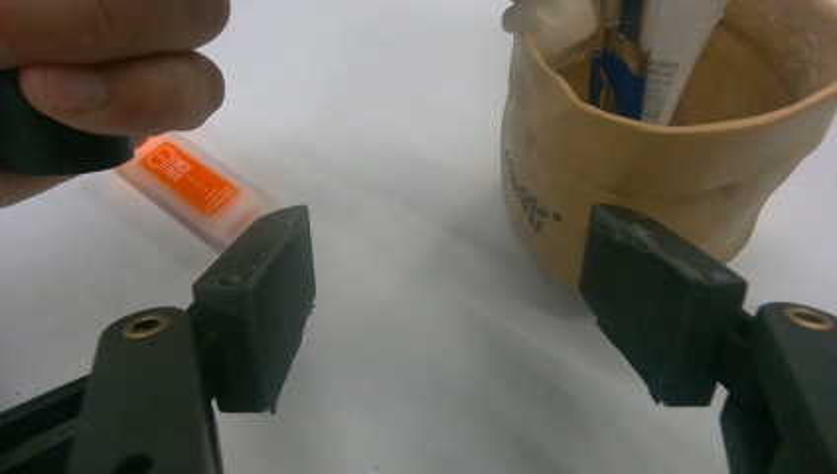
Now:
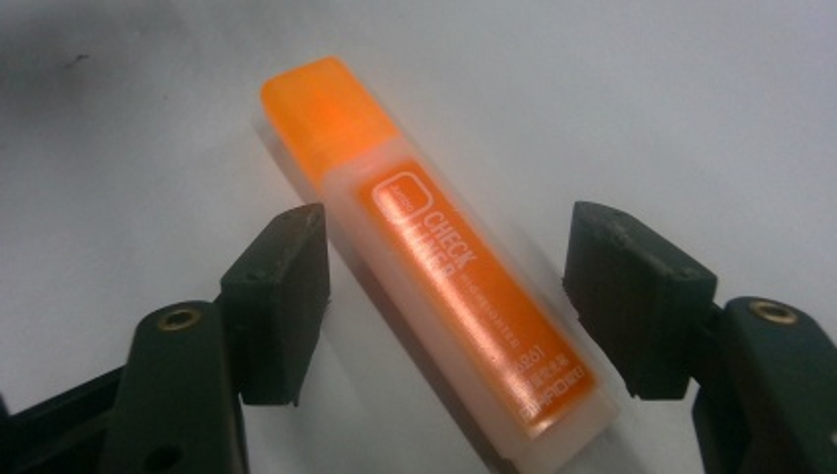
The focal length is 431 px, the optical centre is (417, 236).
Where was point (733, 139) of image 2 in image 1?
[356, 83]
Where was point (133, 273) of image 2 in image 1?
[50, 242]
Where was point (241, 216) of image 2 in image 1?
[102, 202]
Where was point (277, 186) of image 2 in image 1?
[120, 184]
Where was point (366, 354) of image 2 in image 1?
[162, 231]
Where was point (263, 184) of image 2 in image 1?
[113, 186]
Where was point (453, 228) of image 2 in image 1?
[182, 160]
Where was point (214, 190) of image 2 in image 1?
[88, 197]
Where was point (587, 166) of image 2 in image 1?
[277, 121]
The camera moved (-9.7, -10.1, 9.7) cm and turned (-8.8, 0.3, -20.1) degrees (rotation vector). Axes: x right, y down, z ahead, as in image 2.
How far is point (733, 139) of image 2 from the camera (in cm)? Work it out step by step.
Match in image 1: (356, 83)
Lens distortion: small
Corrected for the turn = (356, 83) rotated by (8.8, -0.3, 20.1) degrees = (422, -9)
Shift in x = 422 - 733 = -311 px
Pixels from centre = 422 - 417 = 5 px
Depth = (focal length * move right - pixels from centre * move ahead) / shift = (431 * (-9.7) - 5 * 9.7) / (-311) = (-4180.7 - 48.5) / (-311) = -4229.2 / (-311) = 13.6 cm
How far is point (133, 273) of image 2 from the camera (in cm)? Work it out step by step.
Match in image 1: (50, 242)
Lens distortion: small
Corrected for the turn = (50, 242) rotated by (8.8, -0.3, 20.1) degrees = (67, 44)
Shift in y = 44 - 273 = -229 px
Pixels from centre = 44 - 236 = -192 px
Depth = (focal length * move down - pixels from centre * move ahead) / shift = (431 * (-10.1) - (-192) * 9.7) / (-229) = (-4353.1 - (-1862.4)) / (-229) = -2490.7 / (-229) = 10.9 cm
